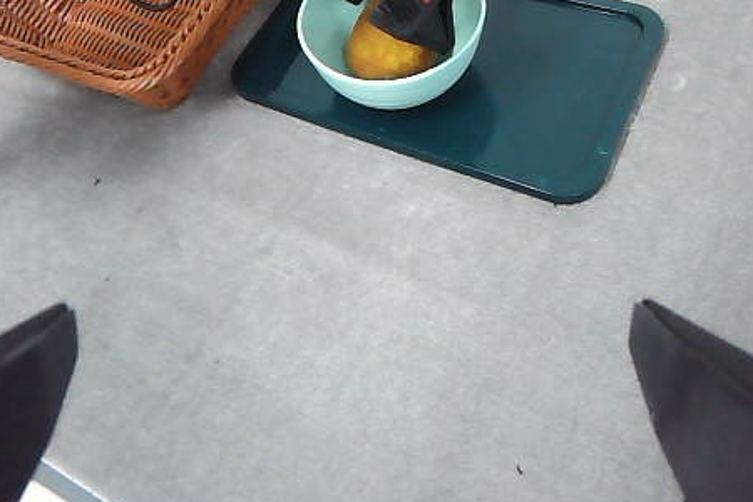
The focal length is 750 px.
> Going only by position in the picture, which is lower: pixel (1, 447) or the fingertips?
pixel (1, 447)
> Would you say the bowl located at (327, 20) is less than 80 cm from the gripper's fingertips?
yes
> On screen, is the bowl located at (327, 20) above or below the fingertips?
above
